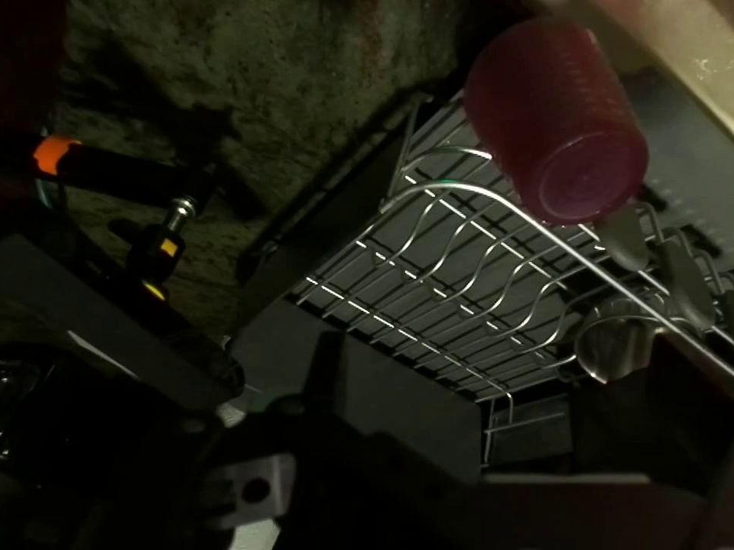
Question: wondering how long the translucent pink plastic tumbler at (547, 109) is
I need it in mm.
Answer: Maybe 101mm.

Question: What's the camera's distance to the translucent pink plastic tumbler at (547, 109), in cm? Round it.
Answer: Maybe 24cm.

